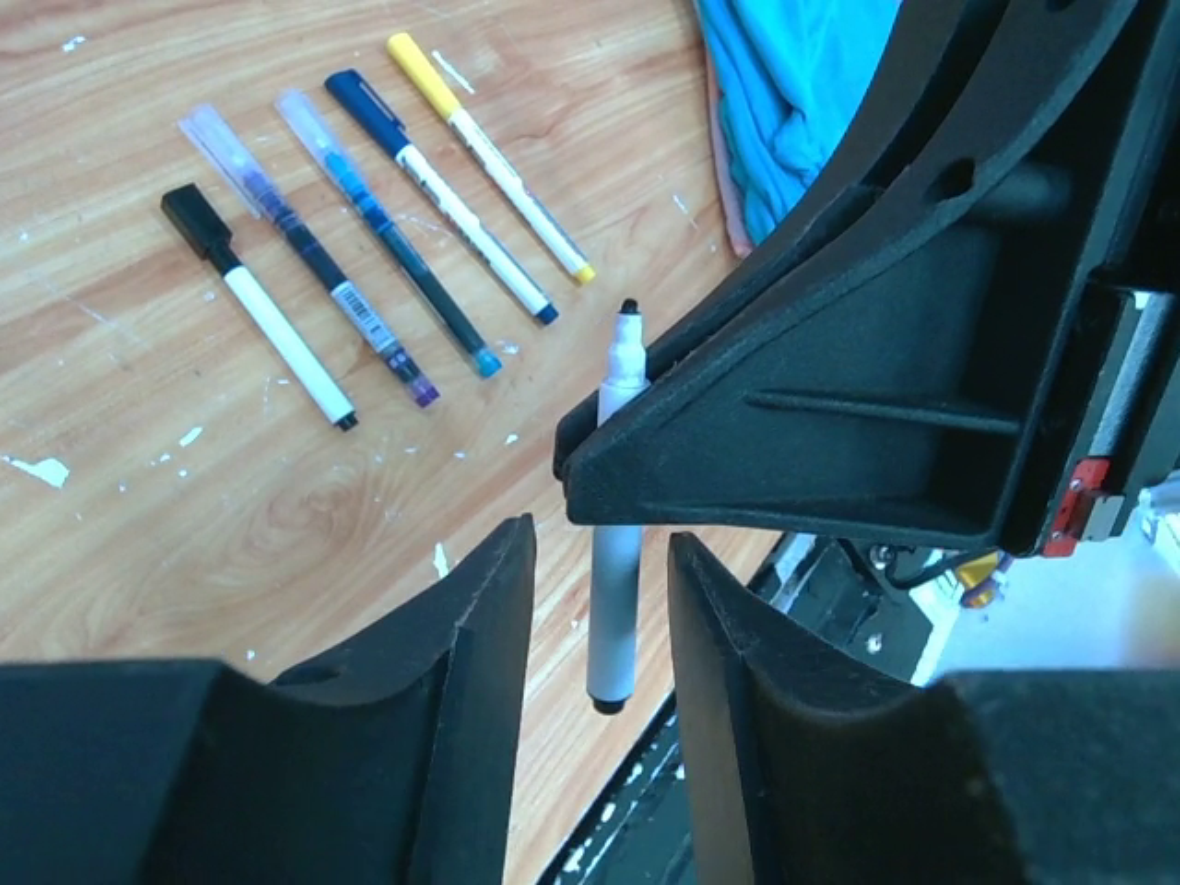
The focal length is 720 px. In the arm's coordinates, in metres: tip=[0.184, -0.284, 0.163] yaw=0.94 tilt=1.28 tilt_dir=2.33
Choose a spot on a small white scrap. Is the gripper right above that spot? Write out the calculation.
Small white scrap: pixel (50, 471)
Spot straight below the gripper: (597, 538)
Offset right in the image ≈ -0.112 m
Offset up in the image ≈ 0.033 m
Image right, in the arm's axes = (cos(yaw), sin(yaw)) = (cos(0.94), sin(0.94)) = (0.590, 0.808)
Image up, in the arm's axes = (-sin(yaw), cos(yaw)) = (-0.808, 0.590)
Move = offset right * image right + offset up * image up = -0.112 * (0.590, 0.808) + 0.033 * (-0.808, 0.590) = (-0.093, -0.071) m
New position = tip + move = (0.184, -0.284) + (-0.093, -0.071) = (0.091, -0.355) m
Length of the move = sqrt((-0.093)^2 + (-0.071)^2) = 0.117 m
Lined up (within 0.02 m)? 0.117 >= 0.02, so no
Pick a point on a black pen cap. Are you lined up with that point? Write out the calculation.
Black pen cap: pixel (187, 207)
Spot straight below the gripper: (597, 538)
Offset right in the image ≈ -0.095 m
Offset up in the image ≈ 0.132 m
Image right, in the arm's axes = (cos(yaw), sin(yaw)) = (cos(0.94), sin(0.94)) = (0.590, 0.808)
Image up, in the arm's axes = (-sin(yaw), cos(yaw)) = (-0.808, 0.590)
Move = offset right * image right + offset up * image up = -0.095 * (0.590, 0.808) + 0.132 * (-0.808, 0.590) = (-0.163, 0.001) m
New position = tip + move = (0.184, -0.284) + (-0.163, 0.001) = (0.021, -0.283) m
Length of the move = sqrt((-0.163)^2 + 0.001^2) = 0.163 m
Lined up (within 0.02 m)? 0.163 >= 0.02, so no
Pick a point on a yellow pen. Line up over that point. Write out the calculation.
Yellow pen: pixel (402, 50)
Spot straight below the gripper: (597, 538)
Offset right in the image ≈ -0.031 m
Offset up in the image ≈ 0.249 m
Image right, in the arm's axes = (cos(yaw), sin(yaw)) = (cos(0.94), sin(0.94)) = (0.590, 0.808)
Image up, in the arm's axes = (-sin(yaw), cos(yaw)) = (-0.808, 0.590)
Move = offset right * image right + offset up * image up = -0.031 * (0.590, 0.808) + 0.249 * (-0.808, 0.590) = (-0.219, 0.122) m
New position = tip + move = (0.184, -0.284) + (-0.219, 0.122) = (-0.035, -0.162) m
Length of the move = sqrt((-0.219)^2 + 0.122^2) = 0.251 m
Lined up to begin with (within 0.02 m)? 0.251 >= 0.02, so no
